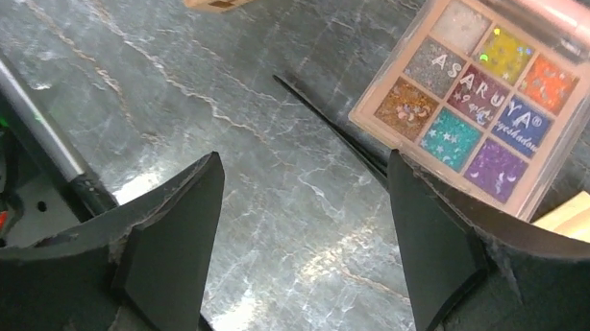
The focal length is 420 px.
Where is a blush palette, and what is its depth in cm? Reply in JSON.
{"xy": [482, 95], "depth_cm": 14.9}
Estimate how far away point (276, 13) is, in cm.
18.6
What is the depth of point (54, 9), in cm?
21.3
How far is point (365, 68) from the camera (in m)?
0.180
